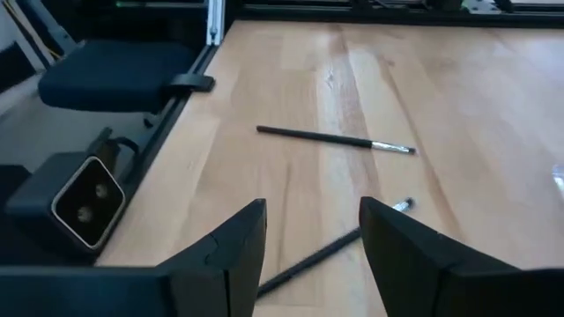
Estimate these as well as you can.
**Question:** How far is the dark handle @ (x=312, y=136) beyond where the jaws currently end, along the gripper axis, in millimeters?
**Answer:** About 153mm along the axis.

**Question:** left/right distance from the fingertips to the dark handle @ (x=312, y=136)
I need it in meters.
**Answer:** 0.015m right, approximately.

